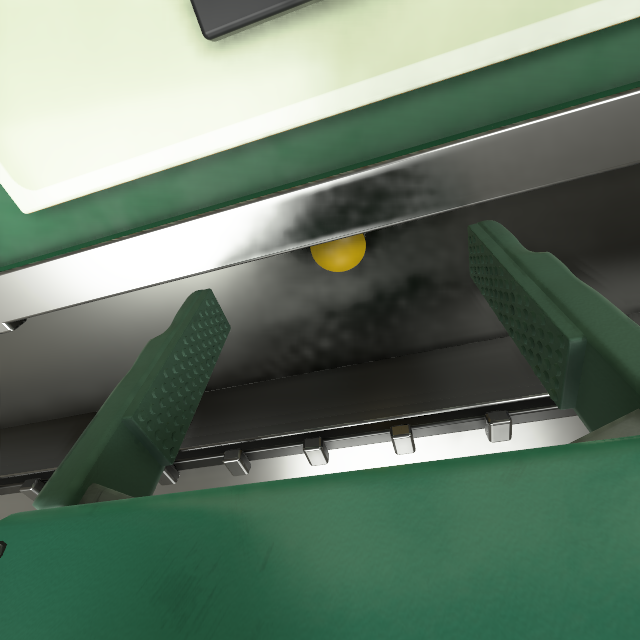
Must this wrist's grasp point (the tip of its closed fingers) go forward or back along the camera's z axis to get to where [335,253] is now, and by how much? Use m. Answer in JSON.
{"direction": "forward", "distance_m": 0.027}

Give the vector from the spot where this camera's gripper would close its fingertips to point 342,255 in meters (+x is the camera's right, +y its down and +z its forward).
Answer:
(0.004, -0.016, 0.028)

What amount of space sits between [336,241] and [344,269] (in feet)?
0.06

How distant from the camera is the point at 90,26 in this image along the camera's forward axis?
114 mm

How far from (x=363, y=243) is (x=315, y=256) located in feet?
0.08

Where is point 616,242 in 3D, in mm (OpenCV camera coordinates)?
(153, -40, 181)

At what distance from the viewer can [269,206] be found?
14.2cm

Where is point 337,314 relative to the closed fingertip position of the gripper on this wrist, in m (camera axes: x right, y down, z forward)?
(0.004, 0.012, 0.068)

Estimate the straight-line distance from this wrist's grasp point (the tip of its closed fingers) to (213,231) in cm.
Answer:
5.7

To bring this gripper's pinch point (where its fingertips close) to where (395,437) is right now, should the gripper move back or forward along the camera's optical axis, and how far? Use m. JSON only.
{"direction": "forward", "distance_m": 0.030}

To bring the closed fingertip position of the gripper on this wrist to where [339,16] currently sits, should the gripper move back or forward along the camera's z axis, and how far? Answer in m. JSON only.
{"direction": "back", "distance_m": 0.036}

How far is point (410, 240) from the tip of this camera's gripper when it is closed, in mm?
63

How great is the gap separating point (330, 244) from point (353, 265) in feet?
0.06

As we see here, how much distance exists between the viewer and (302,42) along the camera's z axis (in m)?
0.11

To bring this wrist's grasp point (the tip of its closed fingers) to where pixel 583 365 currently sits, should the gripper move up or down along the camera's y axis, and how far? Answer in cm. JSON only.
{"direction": "down", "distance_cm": 2.5}

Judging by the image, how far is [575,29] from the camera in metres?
0.11

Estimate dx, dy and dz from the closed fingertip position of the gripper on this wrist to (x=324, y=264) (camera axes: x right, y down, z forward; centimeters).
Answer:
(-0.5, -1.3, 3.5)

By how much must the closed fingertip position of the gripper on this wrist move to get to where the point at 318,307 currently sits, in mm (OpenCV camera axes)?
(-8, 8, 66)

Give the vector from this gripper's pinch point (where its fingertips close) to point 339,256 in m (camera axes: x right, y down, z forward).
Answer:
(0.003, -0.016, 0.028)

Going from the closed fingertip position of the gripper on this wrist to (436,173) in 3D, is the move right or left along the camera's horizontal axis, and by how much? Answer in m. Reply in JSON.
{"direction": "right", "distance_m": 0.037}
